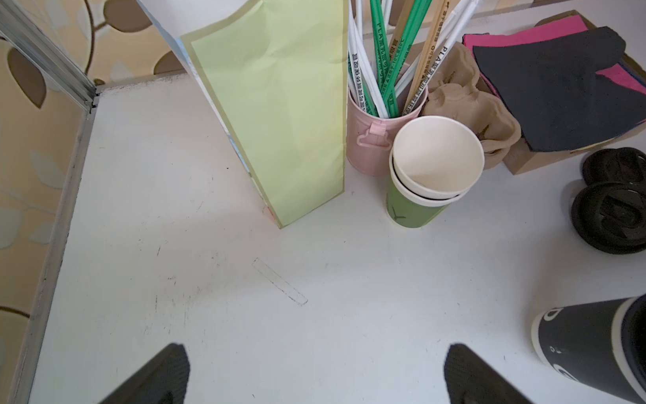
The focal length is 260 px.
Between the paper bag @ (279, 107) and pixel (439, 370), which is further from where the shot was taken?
Pixel (439, 370).
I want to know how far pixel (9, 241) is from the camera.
379 mm.
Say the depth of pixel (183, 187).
417 mm.
